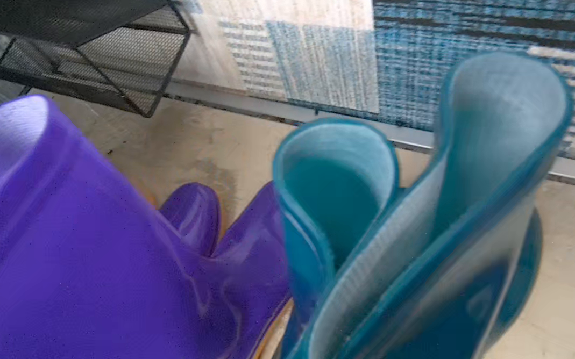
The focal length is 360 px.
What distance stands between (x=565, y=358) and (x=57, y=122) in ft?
1.273

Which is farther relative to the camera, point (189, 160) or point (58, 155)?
point (189, 160)

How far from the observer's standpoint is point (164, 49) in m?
0.495

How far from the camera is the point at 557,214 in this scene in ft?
1.095

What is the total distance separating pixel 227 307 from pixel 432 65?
11.69 inches

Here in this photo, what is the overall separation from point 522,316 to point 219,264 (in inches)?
10.82

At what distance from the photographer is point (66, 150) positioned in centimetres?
17.0

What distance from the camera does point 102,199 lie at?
185mm

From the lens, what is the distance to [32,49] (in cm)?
64.0

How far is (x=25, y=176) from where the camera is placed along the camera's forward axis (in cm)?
15.8

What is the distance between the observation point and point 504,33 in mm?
316

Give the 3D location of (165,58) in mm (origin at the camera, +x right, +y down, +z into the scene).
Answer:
(-151, -139, 491)

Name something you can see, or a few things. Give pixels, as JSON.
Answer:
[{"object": "back teal boot", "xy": [445, 294]}]

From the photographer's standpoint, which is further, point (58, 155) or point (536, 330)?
point (536, 330)

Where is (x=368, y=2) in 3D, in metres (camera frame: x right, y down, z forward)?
(0.078, -0.153, 0.357)

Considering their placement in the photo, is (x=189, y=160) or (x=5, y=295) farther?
(x=189, y=160)

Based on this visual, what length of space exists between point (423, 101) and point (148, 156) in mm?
375

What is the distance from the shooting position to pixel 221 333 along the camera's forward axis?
0.920 feet
